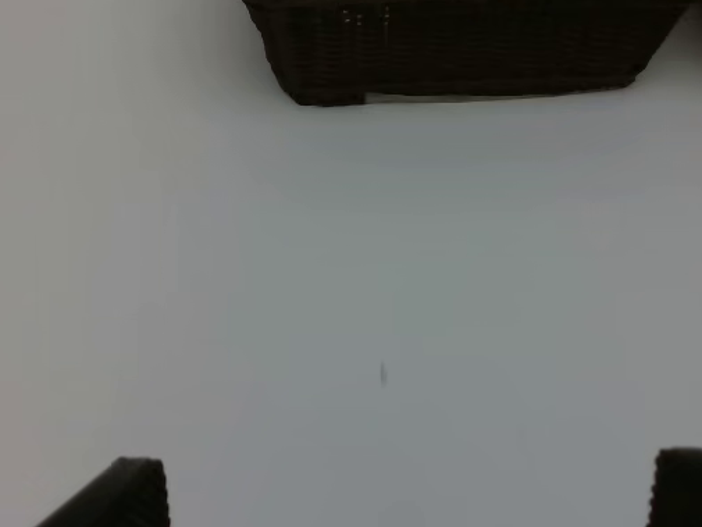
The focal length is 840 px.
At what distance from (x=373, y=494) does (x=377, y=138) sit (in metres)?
0.245

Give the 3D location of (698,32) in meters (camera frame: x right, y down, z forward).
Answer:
(0.262, -0.174, 0.634)

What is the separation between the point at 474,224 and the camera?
50.8cm

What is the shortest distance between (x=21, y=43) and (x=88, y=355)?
265 millimetres

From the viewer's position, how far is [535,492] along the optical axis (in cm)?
40.2

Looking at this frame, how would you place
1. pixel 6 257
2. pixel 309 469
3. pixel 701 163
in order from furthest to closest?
pixel 701 163
pixel 6 257
pixel 309 469

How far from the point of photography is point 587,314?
1.538 feet

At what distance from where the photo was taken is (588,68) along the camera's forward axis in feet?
1.792

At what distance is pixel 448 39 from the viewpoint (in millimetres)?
510

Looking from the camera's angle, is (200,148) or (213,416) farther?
(200,148)

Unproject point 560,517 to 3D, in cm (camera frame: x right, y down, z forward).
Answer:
(9.9, 12.0, 39.5)

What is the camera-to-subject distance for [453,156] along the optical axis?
544 mm

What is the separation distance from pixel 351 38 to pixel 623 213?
0.198 metres

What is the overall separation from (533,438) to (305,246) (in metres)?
0.170

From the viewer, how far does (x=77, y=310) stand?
1.507ft

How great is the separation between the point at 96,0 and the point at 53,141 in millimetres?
147

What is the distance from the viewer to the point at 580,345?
45.6 centimetres

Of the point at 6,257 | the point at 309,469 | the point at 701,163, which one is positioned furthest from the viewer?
the point at 701,163

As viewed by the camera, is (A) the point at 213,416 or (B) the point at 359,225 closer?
(A) the point at 213,416

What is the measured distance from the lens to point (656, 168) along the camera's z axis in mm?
543

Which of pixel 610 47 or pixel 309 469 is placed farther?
pixel 610 47

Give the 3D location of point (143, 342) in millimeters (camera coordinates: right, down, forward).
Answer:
(-108, 42, 448)

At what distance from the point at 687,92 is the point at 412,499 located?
14.44 inches
